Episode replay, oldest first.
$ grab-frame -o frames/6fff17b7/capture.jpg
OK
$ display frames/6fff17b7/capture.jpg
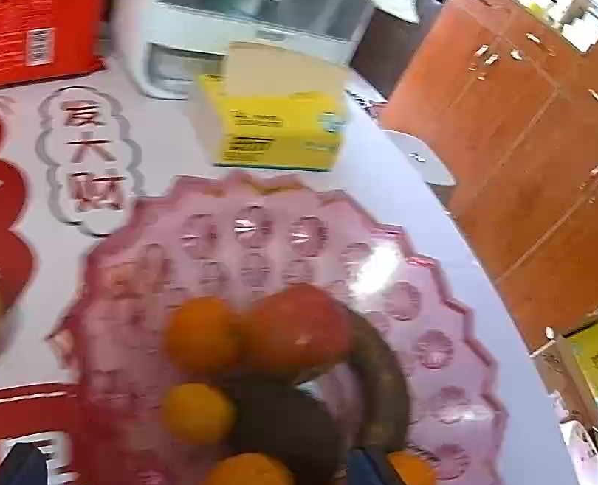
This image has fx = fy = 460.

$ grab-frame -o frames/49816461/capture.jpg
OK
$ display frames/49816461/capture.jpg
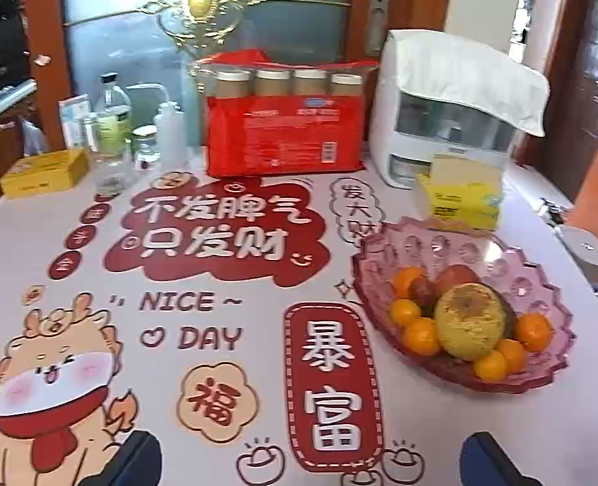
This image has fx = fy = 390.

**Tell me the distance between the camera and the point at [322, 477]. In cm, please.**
29.7

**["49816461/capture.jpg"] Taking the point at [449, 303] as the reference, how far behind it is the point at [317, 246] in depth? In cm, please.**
22.9

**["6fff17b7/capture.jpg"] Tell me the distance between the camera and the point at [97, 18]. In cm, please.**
41.3

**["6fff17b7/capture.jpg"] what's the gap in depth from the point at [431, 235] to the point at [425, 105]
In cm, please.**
155.3

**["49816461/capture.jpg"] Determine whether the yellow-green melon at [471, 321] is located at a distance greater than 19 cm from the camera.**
yes

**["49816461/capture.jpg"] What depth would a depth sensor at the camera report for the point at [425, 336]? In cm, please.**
35.4

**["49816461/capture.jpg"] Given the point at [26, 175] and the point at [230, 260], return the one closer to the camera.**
point at [230, 260]

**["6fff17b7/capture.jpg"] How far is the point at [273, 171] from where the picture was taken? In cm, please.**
44.8

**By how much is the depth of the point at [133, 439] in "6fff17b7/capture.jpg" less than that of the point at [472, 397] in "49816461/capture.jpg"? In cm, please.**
19.2

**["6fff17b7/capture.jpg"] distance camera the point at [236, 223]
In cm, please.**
30.6

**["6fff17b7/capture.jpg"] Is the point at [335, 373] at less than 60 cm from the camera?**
yes

